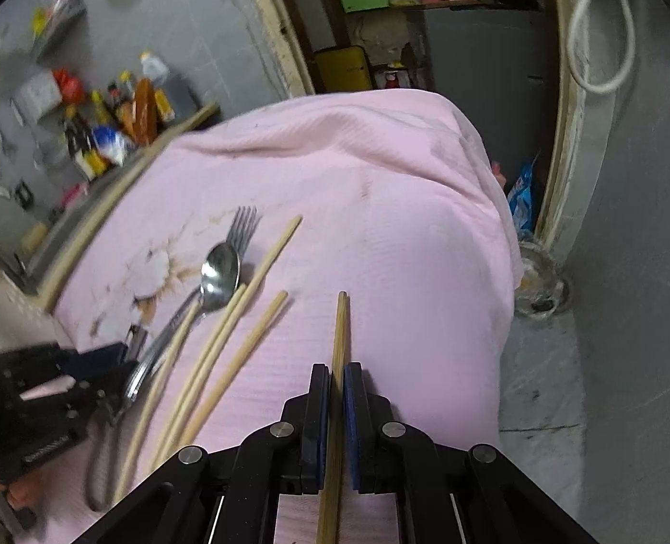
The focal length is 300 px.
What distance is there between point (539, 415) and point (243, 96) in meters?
1.238

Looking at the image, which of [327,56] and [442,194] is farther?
[327,56]

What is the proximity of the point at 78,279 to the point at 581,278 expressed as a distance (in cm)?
124.1

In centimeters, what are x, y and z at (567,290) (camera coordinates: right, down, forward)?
(78.1, 4.5, 76.3)

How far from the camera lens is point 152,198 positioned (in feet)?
1.092

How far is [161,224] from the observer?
0.909 ft

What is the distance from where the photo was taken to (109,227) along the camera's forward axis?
34.4 cm

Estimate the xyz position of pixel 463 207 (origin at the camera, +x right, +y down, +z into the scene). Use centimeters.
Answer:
(8.4, -4.4, 17.8)

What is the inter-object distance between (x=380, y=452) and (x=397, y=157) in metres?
0.194

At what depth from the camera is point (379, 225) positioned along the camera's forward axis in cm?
18.0

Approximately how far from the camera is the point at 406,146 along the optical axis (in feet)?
0.655

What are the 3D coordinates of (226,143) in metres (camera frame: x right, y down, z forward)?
(-0.128, -0.155, 0.311)

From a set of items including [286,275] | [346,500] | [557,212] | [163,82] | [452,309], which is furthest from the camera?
[557,212]

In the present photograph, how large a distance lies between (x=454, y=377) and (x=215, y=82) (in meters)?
0.855

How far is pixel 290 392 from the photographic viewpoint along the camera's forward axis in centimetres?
12.8

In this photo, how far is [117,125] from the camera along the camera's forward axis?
25.59 inches

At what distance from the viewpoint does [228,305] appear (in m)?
0.172

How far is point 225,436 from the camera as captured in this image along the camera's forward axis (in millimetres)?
122

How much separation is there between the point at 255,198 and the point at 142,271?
0.128m

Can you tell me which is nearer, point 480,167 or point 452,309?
point 452,309

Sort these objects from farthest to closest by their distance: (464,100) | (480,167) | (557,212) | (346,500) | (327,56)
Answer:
(327,56) > (464,100) > (557,212) > (480,167) > (346,500)

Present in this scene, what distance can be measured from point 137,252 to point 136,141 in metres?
0.638

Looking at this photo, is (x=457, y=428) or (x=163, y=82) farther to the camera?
(x=163, y=82)
